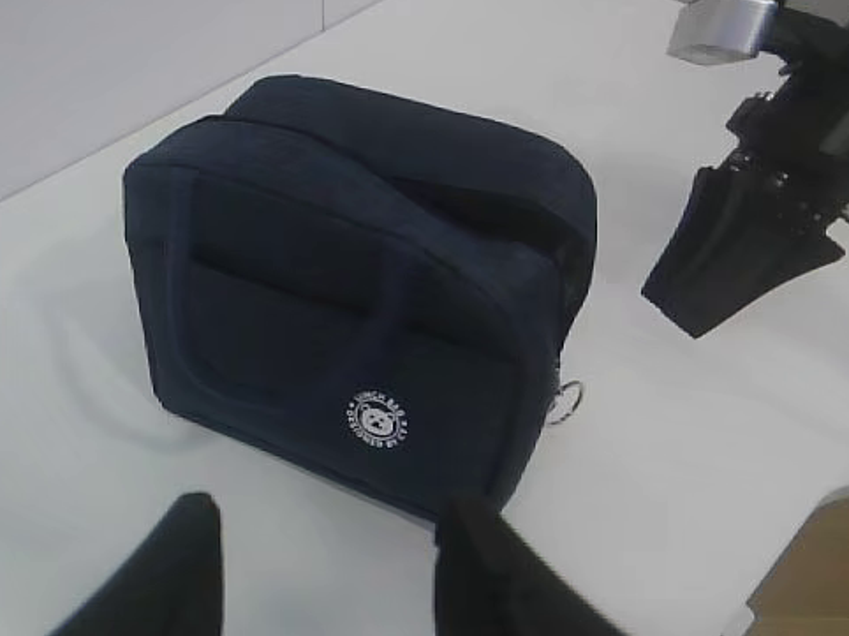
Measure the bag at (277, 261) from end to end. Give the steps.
Physical size: about 21.5 cm
Edges: (124, 213), (561, 352)
Size in the image = sqrt((561 - 124)^2 + (352 - 213)^2) = 459 px
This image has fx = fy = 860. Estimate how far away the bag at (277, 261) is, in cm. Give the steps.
Distance = focal length * physical size / size in the image = 860 * 21.5 / 459 = 40.3 cm
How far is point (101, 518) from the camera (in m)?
0.492
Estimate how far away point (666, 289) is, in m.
0.389
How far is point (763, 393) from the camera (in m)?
0.543
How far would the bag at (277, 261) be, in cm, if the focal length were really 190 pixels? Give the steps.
Distance = focal length * physical size / size in the image = 190 * 21.5 / 459 = 8.9 cm
